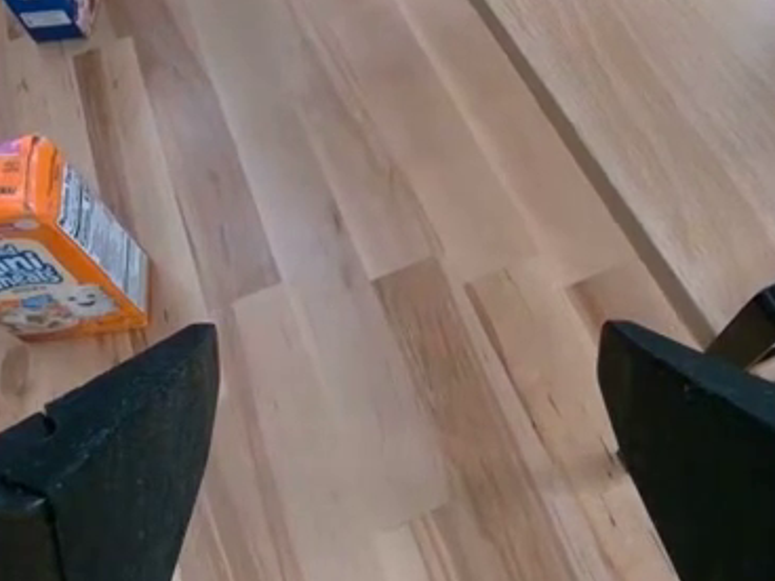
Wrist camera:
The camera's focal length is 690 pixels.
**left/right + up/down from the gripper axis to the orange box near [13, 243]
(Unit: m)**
0.155 to the left / 0.050 down

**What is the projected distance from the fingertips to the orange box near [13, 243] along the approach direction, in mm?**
173

